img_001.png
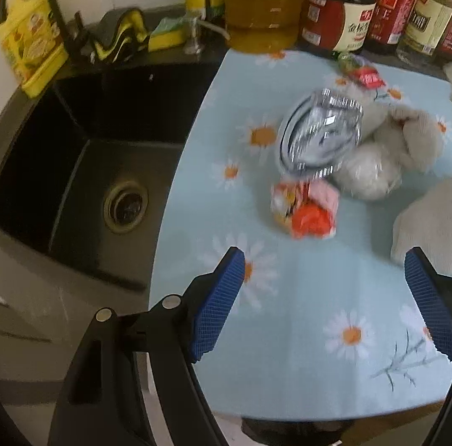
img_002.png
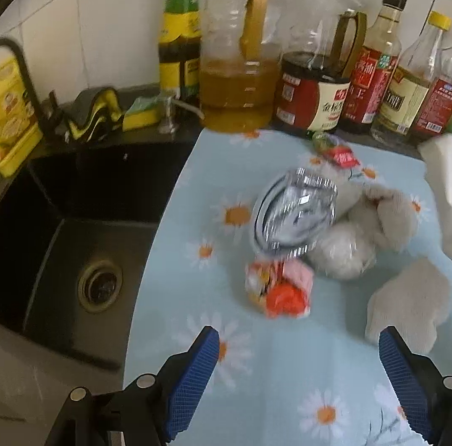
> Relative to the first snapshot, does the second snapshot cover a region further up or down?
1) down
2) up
2
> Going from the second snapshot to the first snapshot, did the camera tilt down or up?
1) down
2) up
1
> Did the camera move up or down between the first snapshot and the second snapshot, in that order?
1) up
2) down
1
